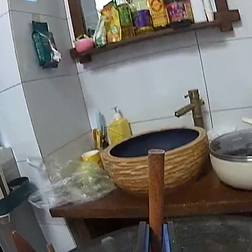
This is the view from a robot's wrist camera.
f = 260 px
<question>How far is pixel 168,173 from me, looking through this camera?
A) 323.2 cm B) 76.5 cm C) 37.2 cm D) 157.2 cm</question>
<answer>B</answer>
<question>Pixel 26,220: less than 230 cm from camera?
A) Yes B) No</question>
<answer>A</answer>
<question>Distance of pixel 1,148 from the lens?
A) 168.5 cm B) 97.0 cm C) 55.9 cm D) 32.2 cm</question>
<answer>B</answer>
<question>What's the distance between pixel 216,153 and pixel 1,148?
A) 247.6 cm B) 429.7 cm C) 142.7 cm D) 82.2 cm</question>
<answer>D</answer>
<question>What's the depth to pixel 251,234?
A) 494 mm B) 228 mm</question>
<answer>A</answer>
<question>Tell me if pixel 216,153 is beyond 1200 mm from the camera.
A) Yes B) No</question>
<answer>B</answer>
